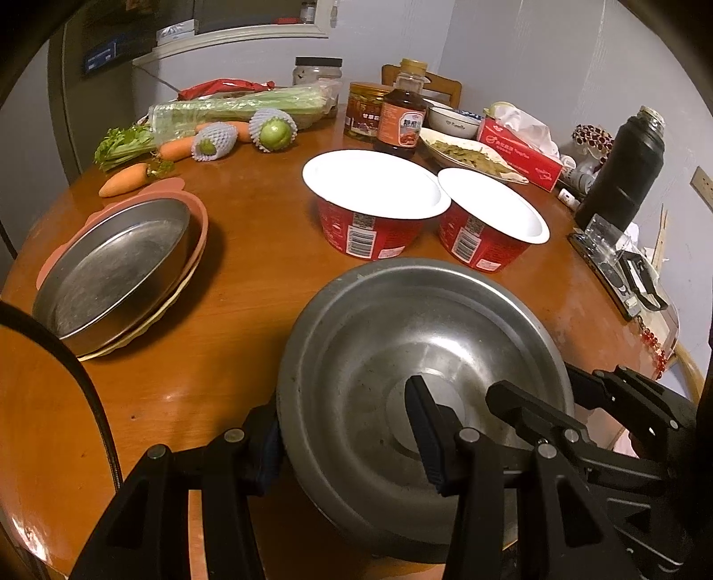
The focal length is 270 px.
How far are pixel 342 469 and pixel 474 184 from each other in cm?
26.1

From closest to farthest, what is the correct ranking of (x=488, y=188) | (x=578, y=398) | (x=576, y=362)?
1. (x=578, y=398)
2. (x=576, y=362)
3. (x=488, y=188)

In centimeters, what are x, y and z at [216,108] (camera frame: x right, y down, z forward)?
(-19.4, -28.7, 27.0)

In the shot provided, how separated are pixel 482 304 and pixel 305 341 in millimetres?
103

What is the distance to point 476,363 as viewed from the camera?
0.494 feet

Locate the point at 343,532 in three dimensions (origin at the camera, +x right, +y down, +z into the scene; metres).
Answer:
(-0.003, 0.071, 0.068)

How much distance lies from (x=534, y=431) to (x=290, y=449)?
9.5 centimetres

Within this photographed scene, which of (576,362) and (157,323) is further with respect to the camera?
(576,362)

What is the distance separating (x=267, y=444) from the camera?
0.08 meters

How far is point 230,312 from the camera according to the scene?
16.0 centimetres

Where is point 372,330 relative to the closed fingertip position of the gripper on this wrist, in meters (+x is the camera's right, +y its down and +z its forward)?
(0.010, -0.025, 0.013)

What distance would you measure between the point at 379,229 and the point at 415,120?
0.25m

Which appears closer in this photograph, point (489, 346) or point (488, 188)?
point (489, 346)

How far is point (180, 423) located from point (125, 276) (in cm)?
10.2

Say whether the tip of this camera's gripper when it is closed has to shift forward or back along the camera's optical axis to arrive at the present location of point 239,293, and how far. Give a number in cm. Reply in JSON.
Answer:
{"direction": "forward", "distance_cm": 3.9}

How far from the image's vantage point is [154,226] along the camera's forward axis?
0.528 ft

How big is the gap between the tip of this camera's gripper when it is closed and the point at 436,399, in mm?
51

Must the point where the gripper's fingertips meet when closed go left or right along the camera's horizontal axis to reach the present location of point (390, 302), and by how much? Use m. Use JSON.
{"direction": "right", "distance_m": 0.020}

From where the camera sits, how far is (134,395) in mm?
115

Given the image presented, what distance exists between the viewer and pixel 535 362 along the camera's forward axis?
130mm

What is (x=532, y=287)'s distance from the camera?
219mm

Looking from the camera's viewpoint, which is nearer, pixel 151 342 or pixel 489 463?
pixel 489 463

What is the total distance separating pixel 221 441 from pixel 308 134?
442 mm

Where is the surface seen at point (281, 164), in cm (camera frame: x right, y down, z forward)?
(-8.8, -17.8, 28.8)

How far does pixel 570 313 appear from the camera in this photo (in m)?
0.21

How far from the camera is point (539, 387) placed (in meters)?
0.12

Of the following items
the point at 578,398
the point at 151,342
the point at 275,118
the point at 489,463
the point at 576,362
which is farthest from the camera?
the point at 275,118
